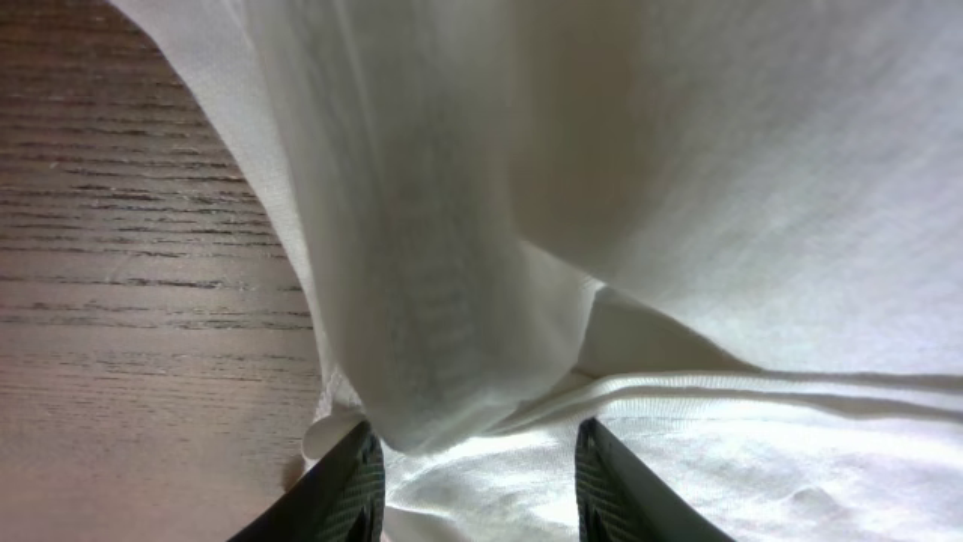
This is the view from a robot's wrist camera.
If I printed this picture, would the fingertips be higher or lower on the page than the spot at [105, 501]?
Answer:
higher
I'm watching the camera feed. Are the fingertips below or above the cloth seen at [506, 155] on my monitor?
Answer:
below
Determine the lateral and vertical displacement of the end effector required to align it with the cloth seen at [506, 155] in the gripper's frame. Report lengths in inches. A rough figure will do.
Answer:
0in right and 2in up
